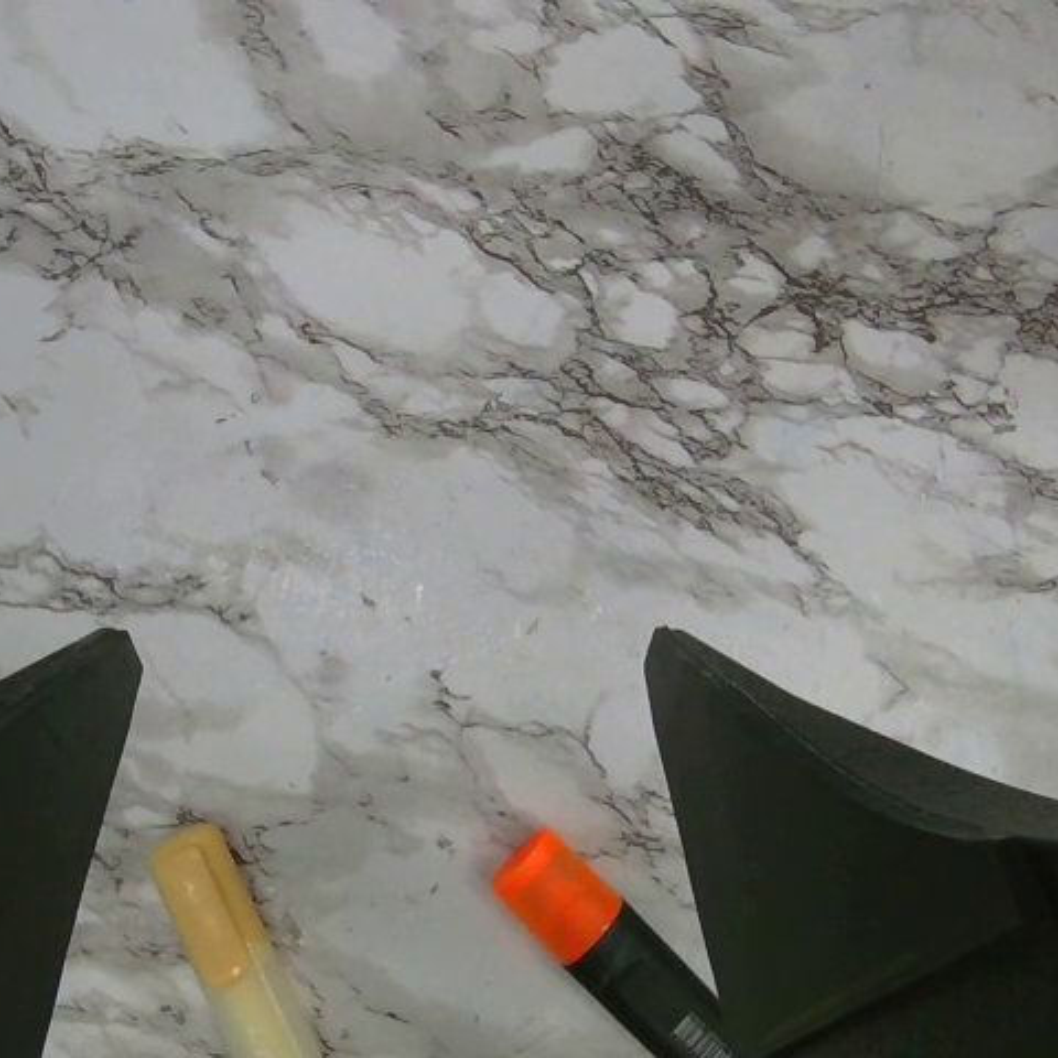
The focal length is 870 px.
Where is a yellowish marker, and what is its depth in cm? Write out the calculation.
Location: (206, 893)
Edges: (195, 968), (266, 937)
Size in the image = √((266 - 195)² + (968 - 937)²) = 77 px
Real size ≈ 2.2 cm
Depth = focal length · real size / size in the image = 870 · 2.2 / 77 = 24.9 cm
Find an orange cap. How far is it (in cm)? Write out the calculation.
Location: (567, 904)
Edges: (514, 854), (598, 938)
Size in the image = √((598 - 514)² + (938 - 854)²) = 119 px
Real size ≈ 3.4 cm
Depth = focal length · real size / size in the image = 870 · 3.4 / 119 = 24.9 cm
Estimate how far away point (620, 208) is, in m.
0.32
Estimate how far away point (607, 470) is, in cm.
30.0
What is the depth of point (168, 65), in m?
0.32
